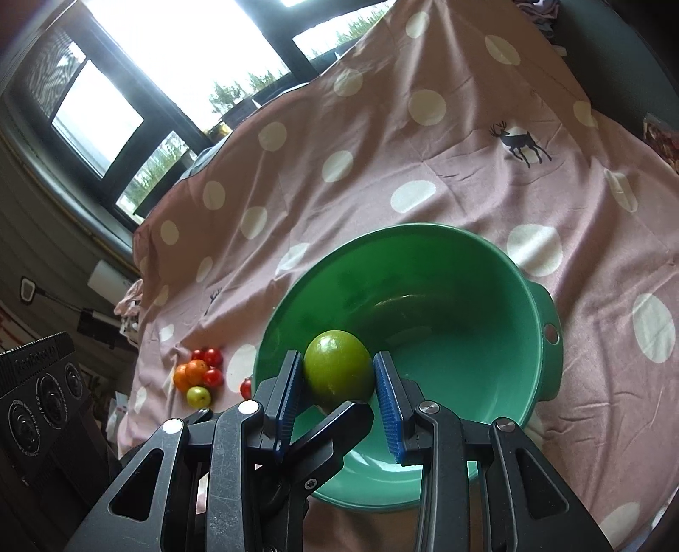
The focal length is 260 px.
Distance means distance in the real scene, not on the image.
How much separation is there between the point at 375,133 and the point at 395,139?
4.3cm

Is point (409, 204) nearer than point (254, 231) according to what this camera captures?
Yes

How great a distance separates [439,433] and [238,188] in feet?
1.91

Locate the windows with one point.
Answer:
(140, 85)

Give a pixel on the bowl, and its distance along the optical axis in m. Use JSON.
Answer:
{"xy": [487, 305], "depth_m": 0.177}

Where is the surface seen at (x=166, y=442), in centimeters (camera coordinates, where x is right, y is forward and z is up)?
(-5.1, 5.5, -4.4)

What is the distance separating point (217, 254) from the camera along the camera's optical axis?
55.3 cm

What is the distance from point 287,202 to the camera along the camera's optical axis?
1.486 feet

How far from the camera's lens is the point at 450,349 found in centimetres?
19.9

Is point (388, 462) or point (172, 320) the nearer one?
point (388, 462)

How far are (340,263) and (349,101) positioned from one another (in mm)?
381

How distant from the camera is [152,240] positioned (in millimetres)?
601

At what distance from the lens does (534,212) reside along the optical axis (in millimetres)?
221

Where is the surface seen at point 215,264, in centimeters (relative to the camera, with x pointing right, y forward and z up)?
(-27.7, 54.0, 6.1)

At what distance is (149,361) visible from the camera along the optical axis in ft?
1.62

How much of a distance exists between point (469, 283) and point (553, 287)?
0.275ft

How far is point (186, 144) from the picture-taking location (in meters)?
0.91

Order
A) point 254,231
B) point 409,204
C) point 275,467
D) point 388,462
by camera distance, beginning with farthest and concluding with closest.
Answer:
point 254,231 > point 409,204 > point 388,462 > point 275,467

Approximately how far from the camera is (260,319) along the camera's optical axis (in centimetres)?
34.1
